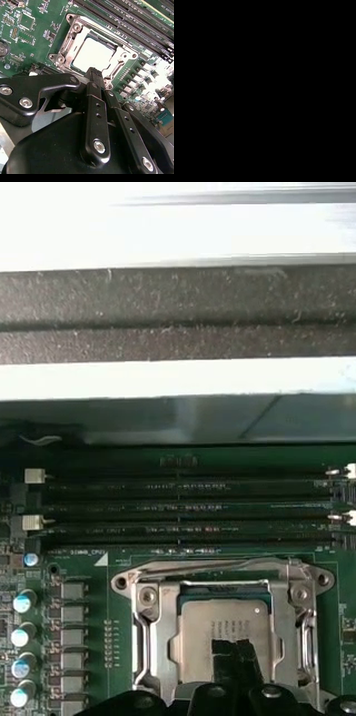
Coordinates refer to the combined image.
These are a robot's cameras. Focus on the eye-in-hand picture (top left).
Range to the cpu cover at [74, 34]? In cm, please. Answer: around 17.3 centimetres
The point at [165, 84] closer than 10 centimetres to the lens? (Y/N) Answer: N
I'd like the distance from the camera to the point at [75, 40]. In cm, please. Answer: around 17.4 centimetres
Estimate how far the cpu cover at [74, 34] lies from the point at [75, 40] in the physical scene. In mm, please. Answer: around 7 millimetres
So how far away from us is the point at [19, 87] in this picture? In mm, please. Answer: around 80 millimetres
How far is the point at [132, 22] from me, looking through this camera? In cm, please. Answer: around 16.7 centimetres
